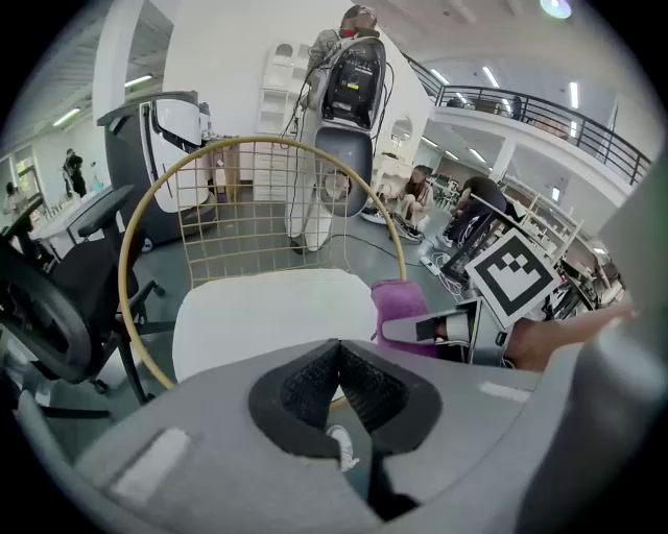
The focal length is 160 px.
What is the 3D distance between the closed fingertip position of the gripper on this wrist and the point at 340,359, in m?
0.018

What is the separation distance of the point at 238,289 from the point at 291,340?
6.30 inches

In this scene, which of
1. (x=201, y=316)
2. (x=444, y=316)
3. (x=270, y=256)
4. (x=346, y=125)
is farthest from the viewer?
(x=270, y=256)

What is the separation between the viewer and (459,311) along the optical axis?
0.398ft

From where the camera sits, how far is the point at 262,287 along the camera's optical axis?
33.4 cm

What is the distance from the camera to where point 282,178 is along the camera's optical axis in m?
1.541

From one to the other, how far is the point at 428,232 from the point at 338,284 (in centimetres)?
230.7

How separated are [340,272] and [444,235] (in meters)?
2.391

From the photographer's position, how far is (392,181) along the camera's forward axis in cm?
234.6

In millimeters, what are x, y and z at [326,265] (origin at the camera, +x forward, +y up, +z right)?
(1110, -17, -65)

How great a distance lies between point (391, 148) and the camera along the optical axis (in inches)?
86.95

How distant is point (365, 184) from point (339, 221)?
132.8cm

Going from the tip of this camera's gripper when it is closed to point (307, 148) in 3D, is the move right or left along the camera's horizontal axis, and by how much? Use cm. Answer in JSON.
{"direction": "left", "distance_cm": 7.3}

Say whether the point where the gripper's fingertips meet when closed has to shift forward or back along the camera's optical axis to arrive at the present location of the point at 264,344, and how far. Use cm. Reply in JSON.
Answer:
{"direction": "forward", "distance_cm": 13.7}

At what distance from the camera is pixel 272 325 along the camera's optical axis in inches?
10.91

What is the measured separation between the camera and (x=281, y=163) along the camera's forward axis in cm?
143.7

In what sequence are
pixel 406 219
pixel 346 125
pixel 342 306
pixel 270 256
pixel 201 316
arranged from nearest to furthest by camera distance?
pixel 201 316
pixel 342 306
pixel 346 125
pixel 270 256
pixel 406 219

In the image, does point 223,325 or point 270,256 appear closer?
point 223,325

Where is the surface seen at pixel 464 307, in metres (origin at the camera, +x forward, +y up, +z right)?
(0.118, -0.040, 0.118)

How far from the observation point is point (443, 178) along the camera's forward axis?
18.477ft

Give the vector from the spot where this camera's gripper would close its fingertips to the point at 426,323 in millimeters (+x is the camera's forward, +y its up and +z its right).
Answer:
(34, -9, 86)

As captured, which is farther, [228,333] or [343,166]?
[343,166]

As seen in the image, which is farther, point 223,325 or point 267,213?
point 267,213

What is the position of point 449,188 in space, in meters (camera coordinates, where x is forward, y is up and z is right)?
(5.511, 3.203, 4.861)

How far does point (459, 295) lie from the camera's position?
1.161 metres

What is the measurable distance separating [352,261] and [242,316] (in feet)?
3.276

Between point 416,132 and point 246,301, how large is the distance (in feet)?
11.350
